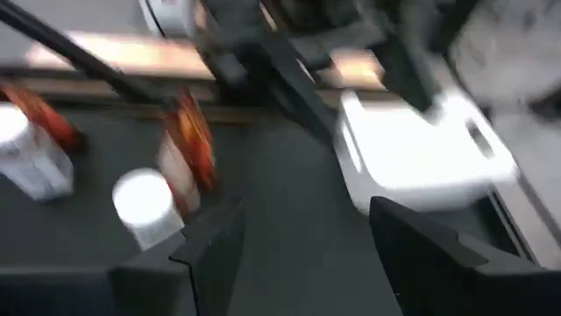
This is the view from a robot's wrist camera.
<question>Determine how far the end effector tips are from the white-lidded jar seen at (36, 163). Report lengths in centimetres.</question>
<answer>It's 32.9 centimetres.</answer>
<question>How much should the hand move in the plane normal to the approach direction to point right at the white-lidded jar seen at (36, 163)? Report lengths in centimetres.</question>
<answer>Shift 27.0 centimetres left and 5.2 centimetres down.</answer>
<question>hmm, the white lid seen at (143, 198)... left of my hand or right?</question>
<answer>From what I can see, left.</answer>
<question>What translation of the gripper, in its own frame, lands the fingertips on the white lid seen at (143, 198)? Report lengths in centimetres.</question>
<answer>Shift 12.8 centimetres left, 5.9 centimetres down and 11.6 centimetres forward.</answer>
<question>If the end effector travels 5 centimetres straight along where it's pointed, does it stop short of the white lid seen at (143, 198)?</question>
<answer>Yes.</answer>
